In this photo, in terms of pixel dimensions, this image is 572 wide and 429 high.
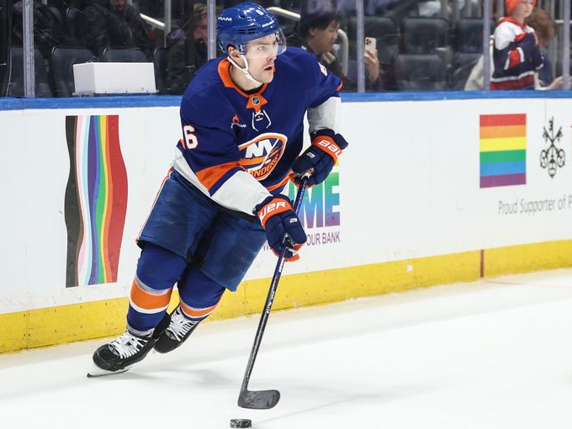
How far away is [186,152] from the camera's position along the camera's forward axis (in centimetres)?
691

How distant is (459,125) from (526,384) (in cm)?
440

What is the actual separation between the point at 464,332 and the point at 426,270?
2.26 metres

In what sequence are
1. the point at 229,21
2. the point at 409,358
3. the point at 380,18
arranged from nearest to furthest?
the point at 229,21 → the point at 409,358 → the point at 380,18

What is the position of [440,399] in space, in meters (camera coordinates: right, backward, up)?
(0.46, -6.69, -0.55)

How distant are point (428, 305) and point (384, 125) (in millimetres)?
967

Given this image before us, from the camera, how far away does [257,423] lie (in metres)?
6.15

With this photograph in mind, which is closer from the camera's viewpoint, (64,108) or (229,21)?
(229,21)

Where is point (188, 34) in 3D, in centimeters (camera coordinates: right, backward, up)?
(-40, -937, 75)

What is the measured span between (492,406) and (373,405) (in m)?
0.34

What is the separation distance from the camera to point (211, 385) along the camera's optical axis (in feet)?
23.5

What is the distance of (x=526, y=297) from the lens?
10581 millimetres

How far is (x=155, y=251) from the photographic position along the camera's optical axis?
23.2 feet

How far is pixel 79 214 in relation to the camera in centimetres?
840

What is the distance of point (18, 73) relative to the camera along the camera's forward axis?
8.27 metres

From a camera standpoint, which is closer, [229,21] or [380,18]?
[229,21]

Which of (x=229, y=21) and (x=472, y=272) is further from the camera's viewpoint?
(x=472, y=272)

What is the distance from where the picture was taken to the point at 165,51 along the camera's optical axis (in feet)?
30.4

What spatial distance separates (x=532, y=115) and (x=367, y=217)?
187 centimetres

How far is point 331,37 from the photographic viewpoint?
10.5 m

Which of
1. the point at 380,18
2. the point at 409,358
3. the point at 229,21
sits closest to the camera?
the point at 229,21

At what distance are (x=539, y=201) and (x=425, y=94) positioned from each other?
57.1 inches

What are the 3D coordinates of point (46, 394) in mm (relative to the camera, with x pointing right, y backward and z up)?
(-737, -6962, -553)
